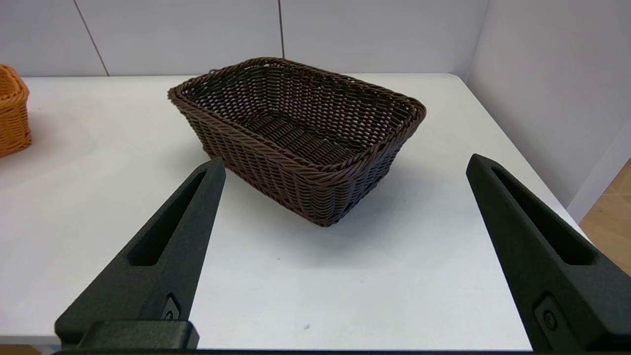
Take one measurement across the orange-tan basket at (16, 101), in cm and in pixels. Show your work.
True size ≈ 13.4 cm
Edge pixels: (15, 72), (15, 152)
Size in pixels = 152 − 72 = 80 px
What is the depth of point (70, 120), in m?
0.580
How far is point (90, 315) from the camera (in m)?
0.064
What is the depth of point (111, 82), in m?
0.709
